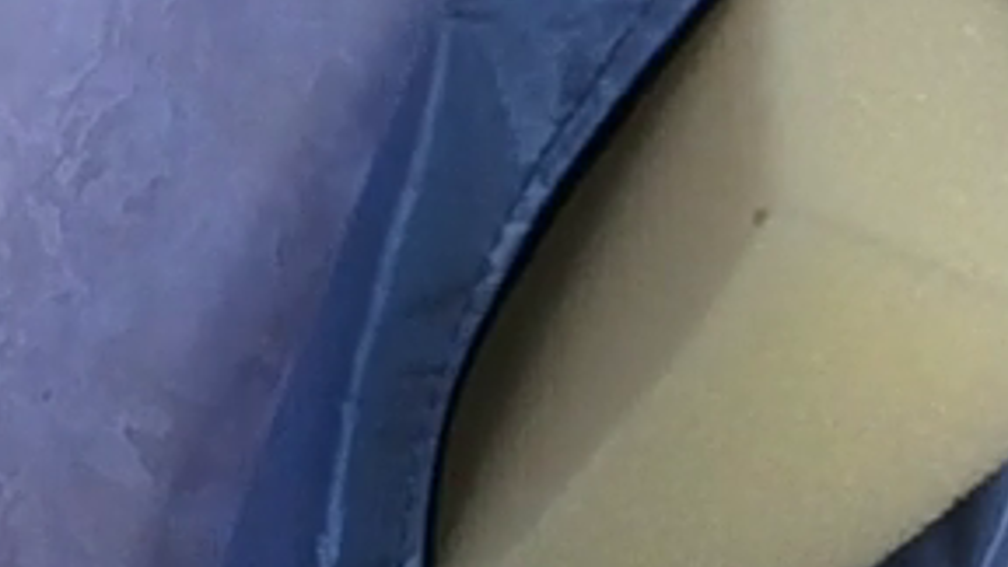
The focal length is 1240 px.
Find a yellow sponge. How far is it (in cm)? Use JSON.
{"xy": [813, 295], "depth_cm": 9.1}
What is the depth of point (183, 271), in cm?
25.7
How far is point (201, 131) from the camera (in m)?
0.27
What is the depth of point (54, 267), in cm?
26.6
